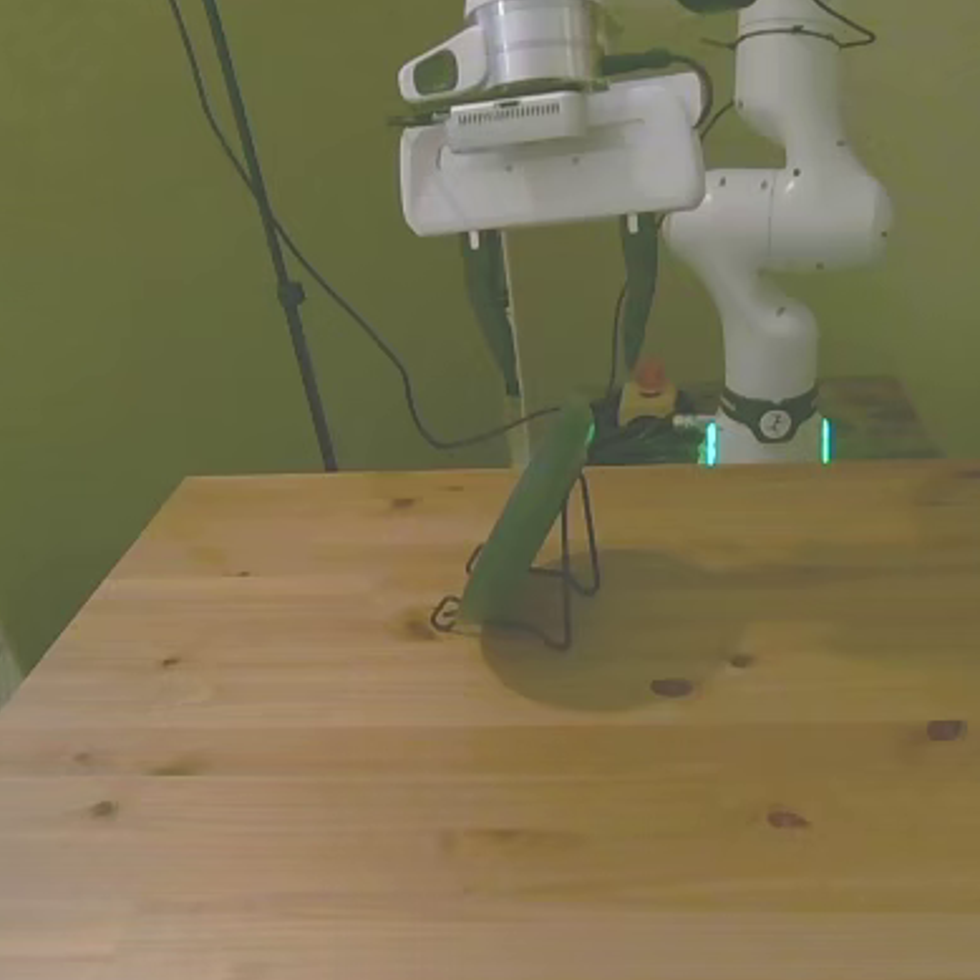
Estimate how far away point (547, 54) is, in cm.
58.1
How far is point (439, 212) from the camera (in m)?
0.644
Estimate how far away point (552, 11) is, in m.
0.575
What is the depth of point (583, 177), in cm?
61.6
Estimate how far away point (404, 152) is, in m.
0.633
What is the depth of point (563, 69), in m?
0.585
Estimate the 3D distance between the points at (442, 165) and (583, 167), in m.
0.095
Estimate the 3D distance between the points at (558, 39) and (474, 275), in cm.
15.5
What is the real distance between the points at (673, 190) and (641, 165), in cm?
2.6
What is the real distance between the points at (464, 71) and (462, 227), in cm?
9.5
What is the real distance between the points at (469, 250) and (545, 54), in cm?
13.2
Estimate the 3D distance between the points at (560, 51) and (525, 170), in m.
0.073
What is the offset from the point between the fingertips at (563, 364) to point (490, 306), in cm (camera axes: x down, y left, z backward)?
-3.7, 4.9, 1.0
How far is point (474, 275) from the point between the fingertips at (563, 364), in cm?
8.3
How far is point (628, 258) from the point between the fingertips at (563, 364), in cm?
8.6
